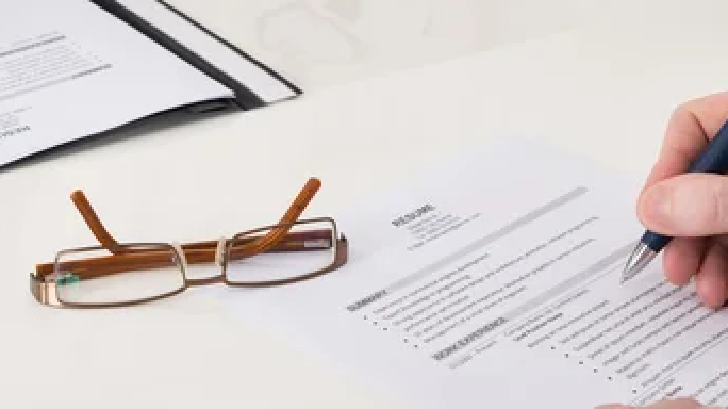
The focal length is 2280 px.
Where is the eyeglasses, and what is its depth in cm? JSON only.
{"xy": [175, 258], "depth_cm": 87.9}
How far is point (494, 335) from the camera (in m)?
0.850
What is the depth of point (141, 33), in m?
1.062
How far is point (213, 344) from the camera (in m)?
0.846
